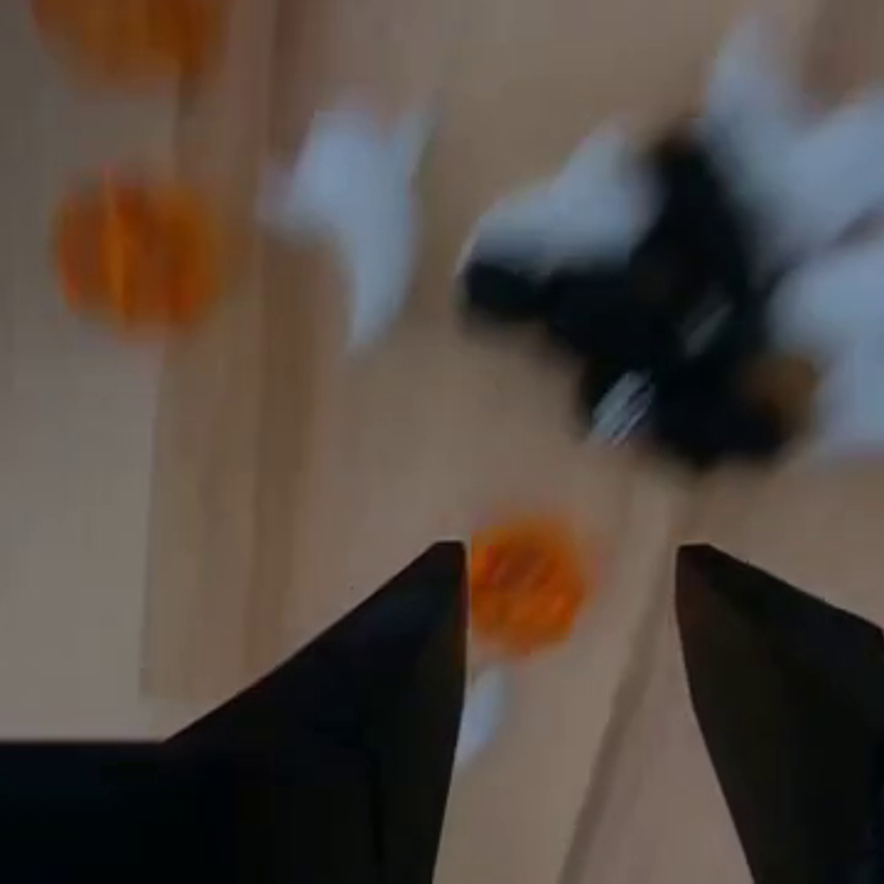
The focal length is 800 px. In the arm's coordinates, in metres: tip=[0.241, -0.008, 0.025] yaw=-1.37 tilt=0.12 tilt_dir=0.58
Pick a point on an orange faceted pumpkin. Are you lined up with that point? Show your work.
Orange faceted pumpkin: pixel (524, 563)
Spot straight below the gripper: (583, 518)
Offset right in the picture ≈ -0.011 m
Offset up in the picture ≈ -0.008 m
Picture right, in the arm's axes = (cos(yaw), sin(yaw)) = (cos(-1.37), sin(-1.37)) = (0.199, -0.980)
Picture up, in the arm's axes = (-sin(yaw), cos(yaw)) = (0.980, 0.199)
Move = offset right × picture right + offset up × picture up = -0.011 × (0.199, -0.980) + (-0.008) × (0.980, 0.199) = (-0.010, 0.009) m
Goal = tip + move = (0.241, -0.008) + (-0.010, 0.009) = (0.231, 0.001) m
Length of the move = √((-0.010)² + 0.009²) = 0.013 m
Lined up (within 0.02 m)? 0.013 < 0.02, so yes
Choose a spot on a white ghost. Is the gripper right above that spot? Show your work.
White ghost: pixel (345, 200)
Spot straight below the gripper: (583, 518)
Offset right in the picture ≈ -0.037 m
Offset up in the picture ≈ 0.052 m
Picture right, in the arm's axes = (cos(yaw), sin(yaw)) = (cos(-1.37), sin(-1.37)) = (0.199, -0.980)
Picture up, in the arm's axes = (-sin(yaw), cos(yaw)) = (0.980, 0.199)
Move = offset right × picture right + offset up × picture up = -0.037 × (0.199, -0.980) + 0.052 × (0.980, 0.199) = (0.044, 0.047) m
Goal = tip + move = (0.241, -0.008) + (0.044, 0.047) = (0.285, 0.039) m
Length of the move = √(0.044² + 0.047²) = 0.064 m
Lined up (within 0.02 m)? 0.064 ≥ 0.02, so no
